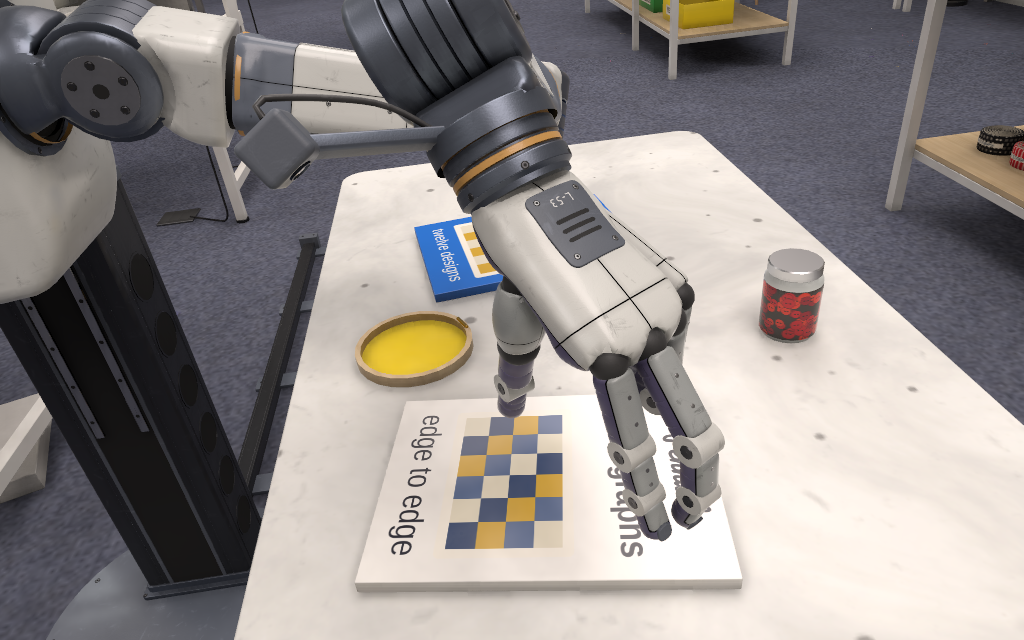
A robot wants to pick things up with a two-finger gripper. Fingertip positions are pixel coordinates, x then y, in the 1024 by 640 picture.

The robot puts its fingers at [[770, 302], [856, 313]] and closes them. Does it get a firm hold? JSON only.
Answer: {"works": false, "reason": "slips"}

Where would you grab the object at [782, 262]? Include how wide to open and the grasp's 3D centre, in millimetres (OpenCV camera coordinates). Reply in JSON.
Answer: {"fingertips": [[752, 283], [833, 292]], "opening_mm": 78, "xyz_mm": [289, -33, 728]}

